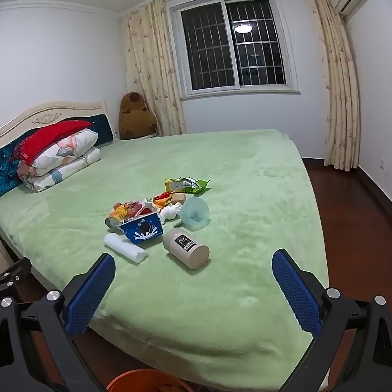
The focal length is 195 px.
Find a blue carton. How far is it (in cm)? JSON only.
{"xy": [143, 229], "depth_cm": 38.4}
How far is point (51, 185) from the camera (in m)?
1.086
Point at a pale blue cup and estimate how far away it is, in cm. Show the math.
Pixel: (196, 213)
Edge pixels: (189, 226), (200, 198)
Size in pixels = sqrt((200 - 189)^2 + (226 - 198)^2) = 30 px
Real size: about 6.9 cm
Distance = focal length * real size / size in pixels = 195 * 6.9 / 30 = 44.9 cm
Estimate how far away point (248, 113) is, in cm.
216.5
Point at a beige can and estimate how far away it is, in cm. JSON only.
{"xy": [187, 248], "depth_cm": 30.5}
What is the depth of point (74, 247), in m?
0.416
